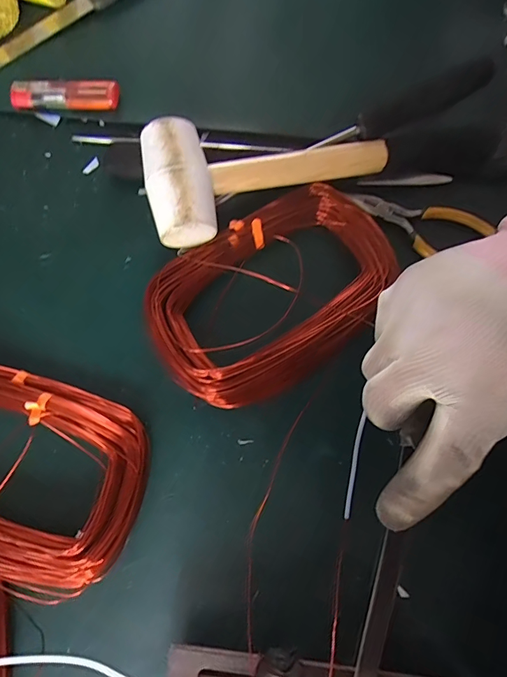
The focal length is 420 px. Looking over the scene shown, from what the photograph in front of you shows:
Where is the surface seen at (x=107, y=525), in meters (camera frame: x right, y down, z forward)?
(-0.094, 0.120, 0.269)

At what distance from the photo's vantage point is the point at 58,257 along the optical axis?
33.1 centimetres

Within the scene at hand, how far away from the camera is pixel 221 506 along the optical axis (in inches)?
11.25

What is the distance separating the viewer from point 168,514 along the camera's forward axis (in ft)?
0.94

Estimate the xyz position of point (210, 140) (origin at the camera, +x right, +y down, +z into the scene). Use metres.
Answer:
(-0.034, -0.159, 0.337)

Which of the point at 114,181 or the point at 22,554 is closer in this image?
the point at 22,554

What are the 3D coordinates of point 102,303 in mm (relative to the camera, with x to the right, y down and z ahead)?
(-116, -27, 325)

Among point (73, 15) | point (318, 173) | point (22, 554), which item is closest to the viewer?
point (22, 554)

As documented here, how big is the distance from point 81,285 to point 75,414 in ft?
0.34

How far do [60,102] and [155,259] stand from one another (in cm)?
15.7

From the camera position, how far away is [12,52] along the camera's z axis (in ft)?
1.25

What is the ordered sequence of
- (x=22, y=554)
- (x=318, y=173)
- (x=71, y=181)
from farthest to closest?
(x=71, y=181)
(x=318, y=173)
(x=22, y=554)

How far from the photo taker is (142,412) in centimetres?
30.1

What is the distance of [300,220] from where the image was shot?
312mm

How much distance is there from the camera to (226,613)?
0.895ft

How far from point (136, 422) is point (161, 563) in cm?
9.5

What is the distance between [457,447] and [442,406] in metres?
0.02

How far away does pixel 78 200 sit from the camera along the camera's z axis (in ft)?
1.12

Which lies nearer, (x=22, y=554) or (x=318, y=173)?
(x=22, y=554)

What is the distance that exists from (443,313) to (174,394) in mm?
190

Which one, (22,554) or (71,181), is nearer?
(22,554)

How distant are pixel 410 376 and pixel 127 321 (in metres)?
0.22

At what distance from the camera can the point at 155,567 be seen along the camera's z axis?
0.28 metres
